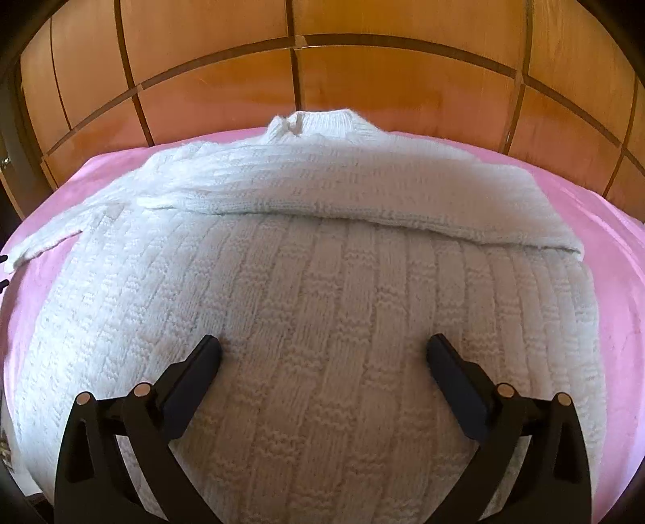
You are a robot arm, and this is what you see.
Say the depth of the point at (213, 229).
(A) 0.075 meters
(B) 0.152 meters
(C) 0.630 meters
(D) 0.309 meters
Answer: B
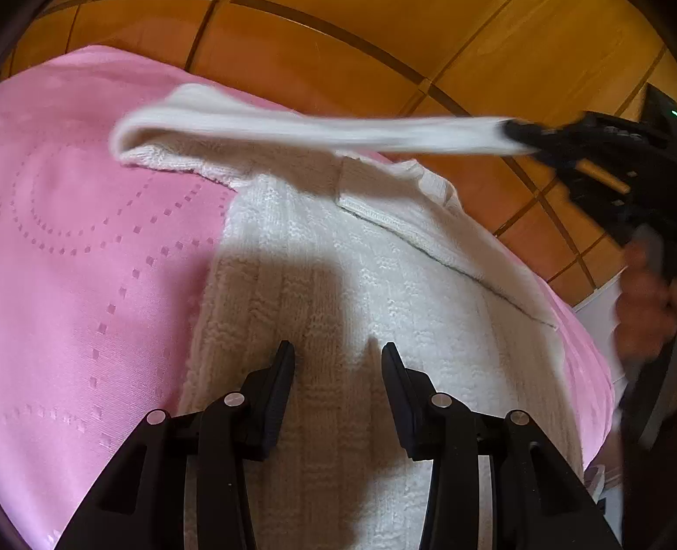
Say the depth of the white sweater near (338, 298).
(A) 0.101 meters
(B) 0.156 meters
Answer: B
